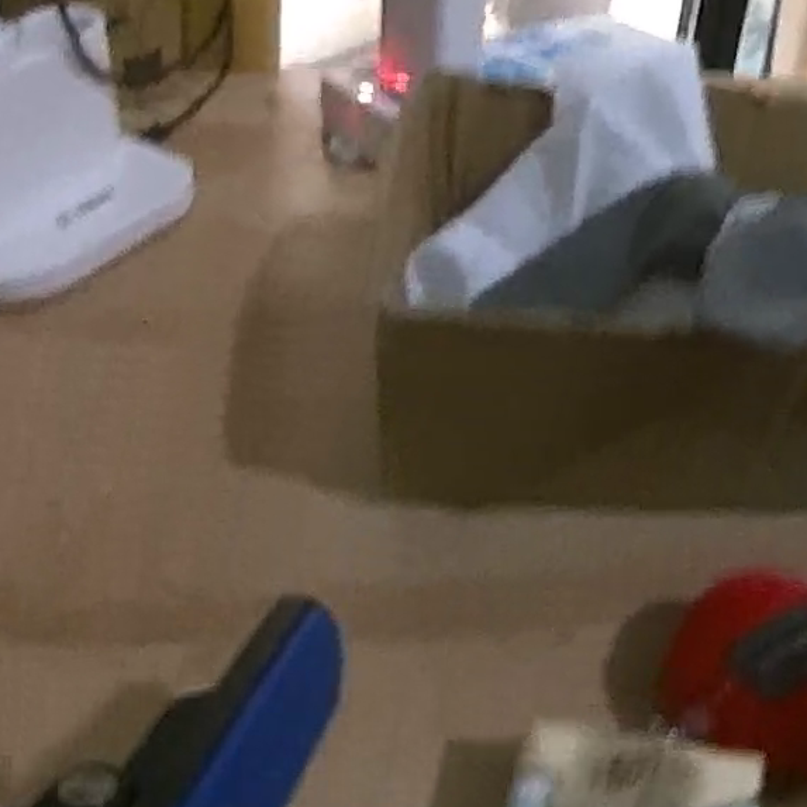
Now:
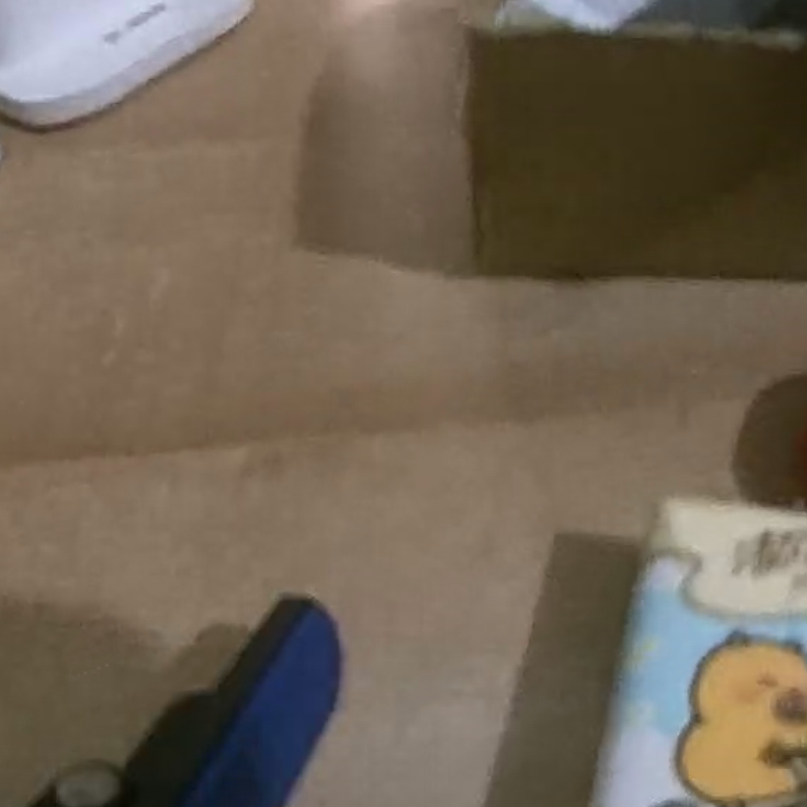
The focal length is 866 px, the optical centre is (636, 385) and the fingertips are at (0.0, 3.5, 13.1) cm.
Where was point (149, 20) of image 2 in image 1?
[98, 207]
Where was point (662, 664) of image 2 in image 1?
out of view
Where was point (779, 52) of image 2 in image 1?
[643, 341]
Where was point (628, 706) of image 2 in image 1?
out of view
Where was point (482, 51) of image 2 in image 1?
[387, 326]
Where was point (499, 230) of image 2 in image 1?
[403, 466]
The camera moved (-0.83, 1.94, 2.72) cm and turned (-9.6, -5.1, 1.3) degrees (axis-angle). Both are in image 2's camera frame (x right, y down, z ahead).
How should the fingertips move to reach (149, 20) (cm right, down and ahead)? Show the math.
In image 1: (98, 207)
Lens distortion: too large to triangulate
Depth by eye ≈ 25.0 cm
Right of the camera ≈ -17.2 cm
Down from the camera ≈ -12.8 cm
From the fingertips = (right, down, depth) - fingertips = (-17.2, -12.8, 25.0) - (0.0, 3.5, 13.1) = (-17.2, -16.3, 11.9) cm
Between the fingers? no
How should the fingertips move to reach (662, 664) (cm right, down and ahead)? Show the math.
In image 1: out of view, so can't triangulate
Depth by eye ≈ 11.5 cm
Right of the camera = (x - centre x) · depth / focal length = (662 - 636) · 11.5 / 866 = 0.3 cm
Down from the camera = (y - centre y) · depth / focal length = (664 - 385) · 11.5 / 866 = 3.7 cm
From the fingertips = (right, down, depth) - fingertips = (0.3, 3.7, 11.5) - (0.0, 3.5, 13.1) = (0.3, 0.2, -1.6) cm
Between the fingers? yes
